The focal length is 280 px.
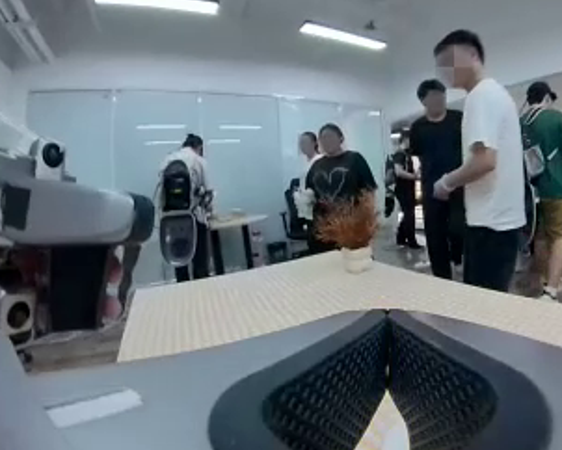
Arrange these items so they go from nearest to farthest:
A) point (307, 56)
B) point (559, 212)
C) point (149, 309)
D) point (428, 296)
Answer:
point (428, 296) → point (149, 309) → point (559, 212) → point (307, 56)

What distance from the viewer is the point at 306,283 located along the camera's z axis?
0.920 metres

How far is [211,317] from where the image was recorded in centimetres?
76.8

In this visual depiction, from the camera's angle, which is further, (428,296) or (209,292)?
(209,292)

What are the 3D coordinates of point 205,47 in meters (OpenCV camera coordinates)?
(-1.165, -2.293, 3.497)

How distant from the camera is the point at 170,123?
353.5cm

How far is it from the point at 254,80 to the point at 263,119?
58.0 cm

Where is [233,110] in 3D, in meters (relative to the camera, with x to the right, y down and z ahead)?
(-0.702, -1.500, 3.754)

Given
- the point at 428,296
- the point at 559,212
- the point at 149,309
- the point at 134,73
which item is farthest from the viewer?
the point at 134,73

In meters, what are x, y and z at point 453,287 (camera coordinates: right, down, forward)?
(0.430, 0.182, 0.643)

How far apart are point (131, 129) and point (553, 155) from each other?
4234 mm

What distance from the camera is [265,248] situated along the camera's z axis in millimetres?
3927

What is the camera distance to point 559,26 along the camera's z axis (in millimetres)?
1564

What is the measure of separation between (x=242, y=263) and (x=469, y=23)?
4564 millimetres

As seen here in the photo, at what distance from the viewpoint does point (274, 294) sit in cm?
86.4

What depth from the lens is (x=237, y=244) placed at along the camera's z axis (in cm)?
374.4

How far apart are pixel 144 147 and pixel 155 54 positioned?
3.880 ft

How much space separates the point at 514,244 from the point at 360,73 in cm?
440.4

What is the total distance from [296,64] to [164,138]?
7.107ft

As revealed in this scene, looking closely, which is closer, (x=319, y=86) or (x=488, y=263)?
(x=488, y=263)

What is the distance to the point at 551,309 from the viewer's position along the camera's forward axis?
0.393 meters

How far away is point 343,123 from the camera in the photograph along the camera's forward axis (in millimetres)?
4345

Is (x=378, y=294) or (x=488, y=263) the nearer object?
(x=378, y=294)
